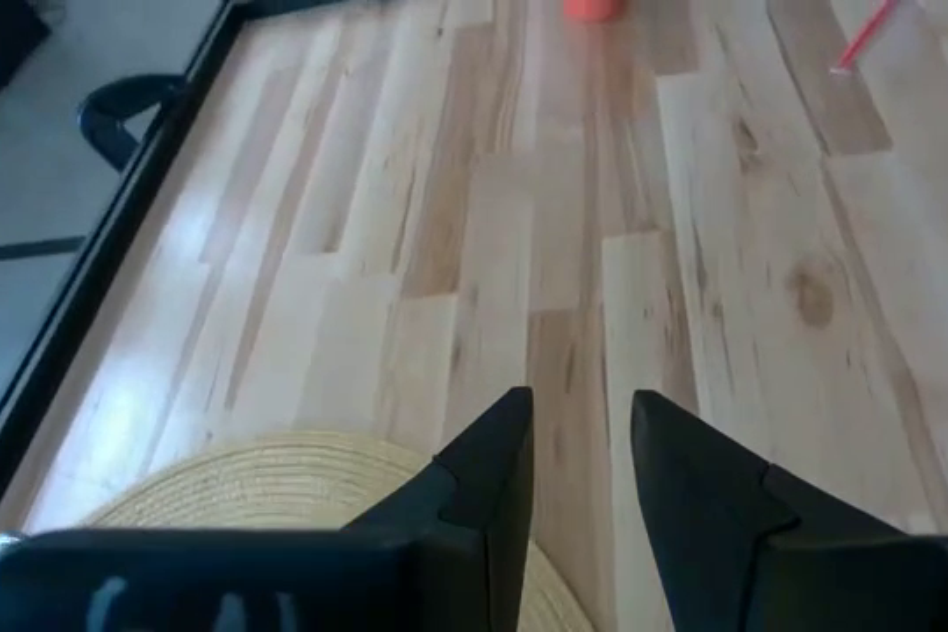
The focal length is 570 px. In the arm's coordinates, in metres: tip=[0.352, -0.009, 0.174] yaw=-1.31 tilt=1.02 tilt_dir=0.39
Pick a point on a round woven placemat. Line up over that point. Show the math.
Round woven placemat: pixel (302, 480)
Where the gripper would land: (643, 604)
Offset right in the picture: about -0.172 m
Offset up in the picture: about 0.066 m
Picture right, in the arm's axes = (cos(yaw), sin(yaw)) = (cos(-1.31), sin(-1.31)) = (0.258, -0.966)
Picture up, in the arm's axes = (-sin(yaw), cos(yaw)) = (0.966, 0.258)
Move = offset right * picture right + offset up * picture up = -0.172 * (0.258, -0.966) + 0.066 * (0.966, 0.258) = (0.019, 0.183) m
New position = tip + move = (0.352, -0.009) + (0.019, 0.183) = (0.371, 0.174) m
Distance to move = sqrt(0.019^2 + 0.183^2) = 0.184 m
Lined up before the move (within 0.02 m)? 0.184 >= 0.02, so no
